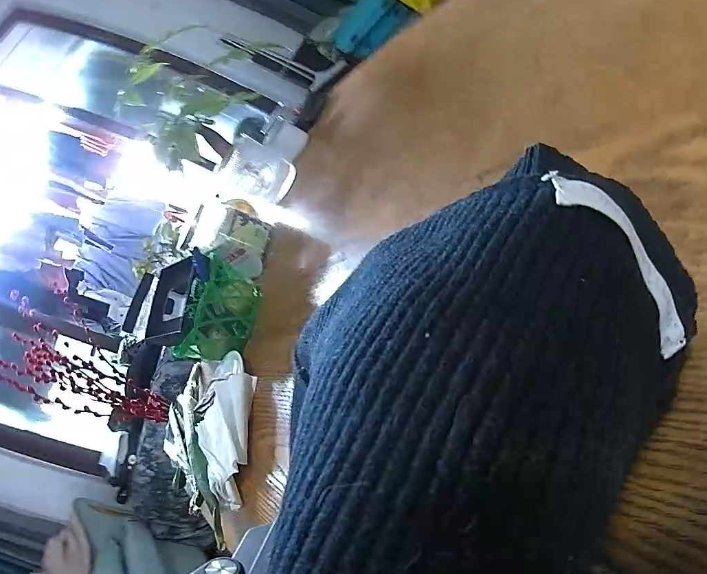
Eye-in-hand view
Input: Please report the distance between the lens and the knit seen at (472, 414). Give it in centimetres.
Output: Roughly 6.2 cm.
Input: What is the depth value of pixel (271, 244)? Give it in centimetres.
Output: 51.9 cm, roughly.
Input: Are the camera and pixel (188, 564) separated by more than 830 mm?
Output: yes
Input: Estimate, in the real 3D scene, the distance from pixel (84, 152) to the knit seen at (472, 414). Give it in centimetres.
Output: Somewhere around 260.9 cm.
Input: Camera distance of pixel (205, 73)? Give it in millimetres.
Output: I'd estimate 2330 mm.
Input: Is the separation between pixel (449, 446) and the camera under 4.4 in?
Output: yes
